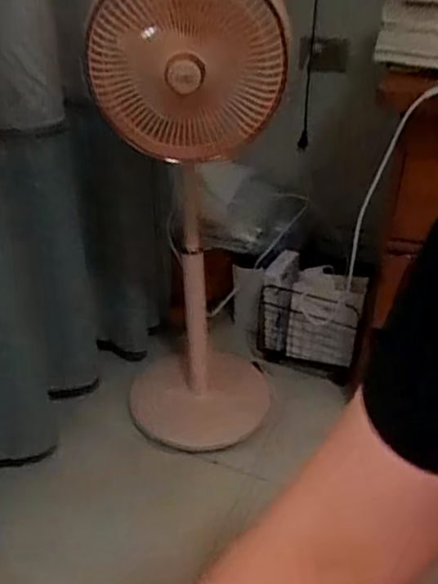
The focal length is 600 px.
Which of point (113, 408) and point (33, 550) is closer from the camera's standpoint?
point (33, 550)

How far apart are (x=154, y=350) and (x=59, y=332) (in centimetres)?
28.2

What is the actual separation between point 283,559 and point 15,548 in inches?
35.52

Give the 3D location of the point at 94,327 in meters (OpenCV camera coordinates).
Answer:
(-0.292, 0.084, 1.396)

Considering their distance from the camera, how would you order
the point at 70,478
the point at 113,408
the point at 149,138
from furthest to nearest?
the point at 113,408 → the point at 70,478 → the point at 149,138

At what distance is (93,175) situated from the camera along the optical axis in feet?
3.590

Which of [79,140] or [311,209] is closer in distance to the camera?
[79,140]

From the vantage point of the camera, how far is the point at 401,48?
95.5cm

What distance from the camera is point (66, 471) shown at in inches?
46.83

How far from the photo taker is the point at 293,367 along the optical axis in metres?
1.454

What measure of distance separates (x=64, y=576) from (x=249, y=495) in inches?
15.21

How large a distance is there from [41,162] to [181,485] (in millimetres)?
685

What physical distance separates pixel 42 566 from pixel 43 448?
0.219 meters

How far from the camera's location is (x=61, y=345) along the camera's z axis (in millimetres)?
1355

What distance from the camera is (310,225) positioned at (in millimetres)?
1469

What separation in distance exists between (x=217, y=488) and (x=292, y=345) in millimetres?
386

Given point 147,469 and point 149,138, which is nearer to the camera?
point 149,138

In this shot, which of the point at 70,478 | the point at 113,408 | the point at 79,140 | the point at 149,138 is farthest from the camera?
the point at 113,408

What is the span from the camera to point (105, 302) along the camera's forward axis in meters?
1.361

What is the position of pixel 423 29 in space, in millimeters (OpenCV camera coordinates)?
(302, -387, 917)

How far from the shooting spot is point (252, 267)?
1496 mm

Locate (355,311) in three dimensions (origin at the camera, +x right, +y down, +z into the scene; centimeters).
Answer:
(29.0, 4.2, 128.9)

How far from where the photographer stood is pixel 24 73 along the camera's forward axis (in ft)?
3.407
